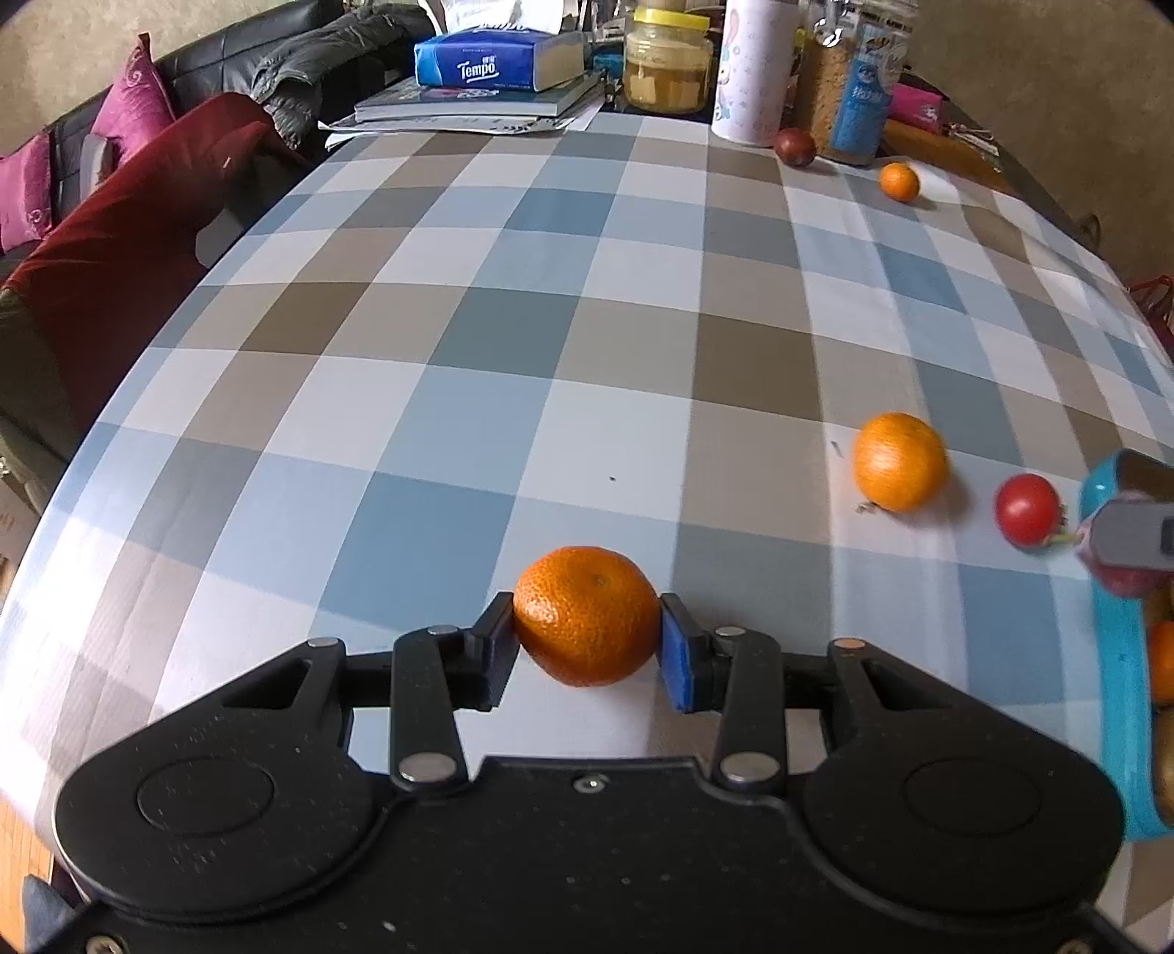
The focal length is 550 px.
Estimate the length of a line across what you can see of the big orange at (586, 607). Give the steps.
Real span ≈ 3.7 cm
Endpoints: (586, 547), (586, 685)
Span in pixels = 685 − 547 = 138 px
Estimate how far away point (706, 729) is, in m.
0.168
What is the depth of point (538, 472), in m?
0.224
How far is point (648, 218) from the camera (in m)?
0.339
